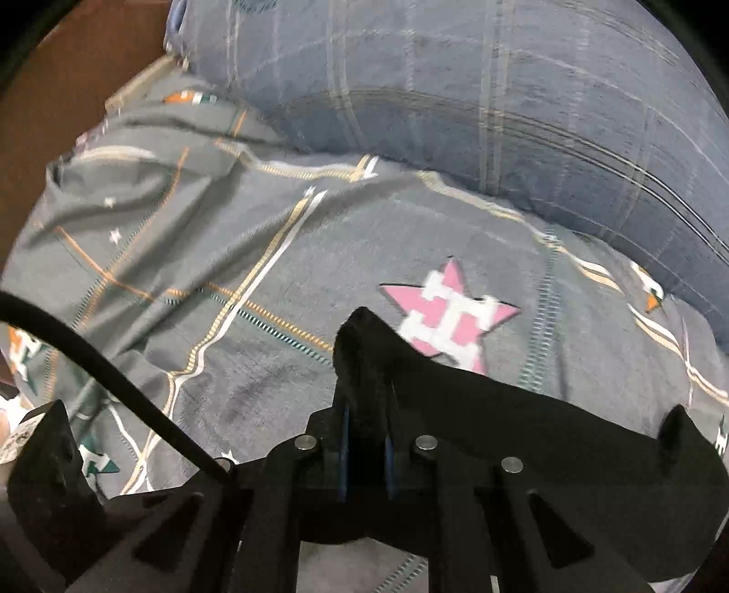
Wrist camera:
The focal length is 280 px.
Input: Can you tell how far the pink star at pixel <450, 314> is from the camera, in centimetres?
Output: 18 centimetres.
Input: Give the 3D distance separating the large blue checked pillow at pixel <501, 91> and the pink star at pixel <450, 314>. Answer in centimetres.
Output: 21 centimetres.
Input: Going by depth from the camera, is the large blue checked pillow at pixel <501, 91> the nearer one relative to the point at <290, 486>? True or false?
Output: False.
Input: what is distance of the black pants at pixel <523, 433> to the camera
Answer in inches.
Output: 5 inches.
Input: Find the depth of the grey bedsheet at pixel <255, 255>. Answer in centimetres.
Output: 22 centimetres.
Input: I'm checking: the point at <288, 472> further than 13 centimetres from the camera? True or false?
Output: False.
